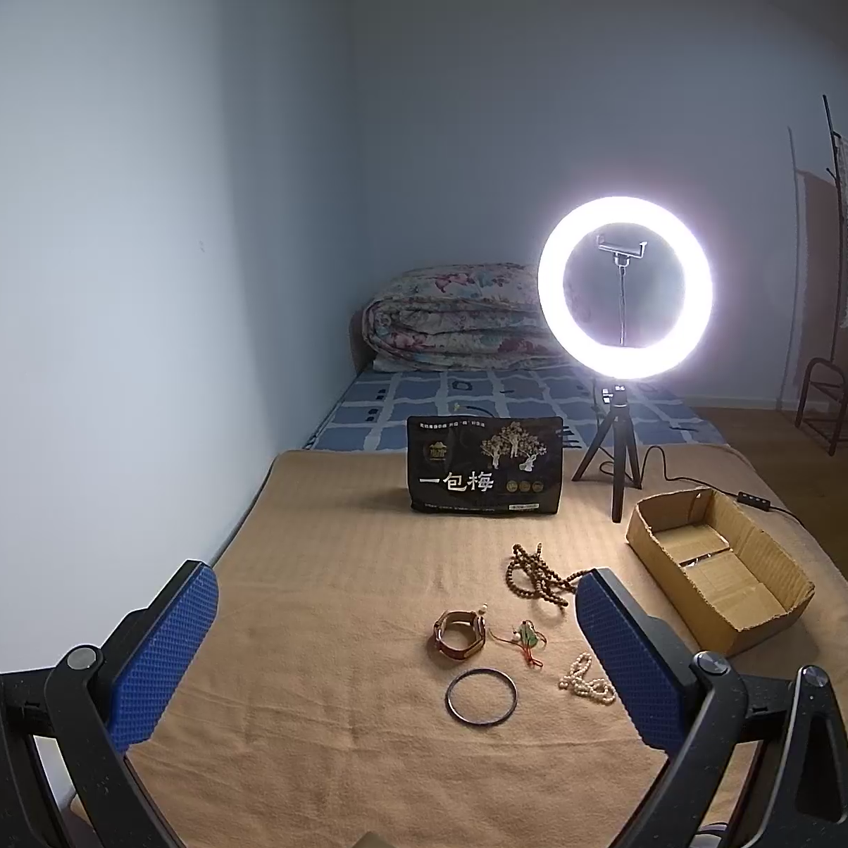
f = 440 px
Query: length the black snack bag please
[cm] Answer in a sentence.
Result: In the real world, the longest dimension of the black snack bag is about 23.5 cm.
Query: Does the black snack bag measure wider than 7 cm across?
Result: Yes
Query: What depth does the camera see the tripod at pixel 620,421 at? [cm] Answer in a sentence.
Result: The tripod at pixel 620,421 appears at a camera distance of 60.3 cm.
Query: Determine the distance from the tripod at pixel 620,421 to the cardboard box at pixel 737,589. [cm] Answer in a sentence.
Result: Measured point to point, the tripod at pixel 620,421 and the cardboard box at pixel 737,589 are 31.3 cm apart.
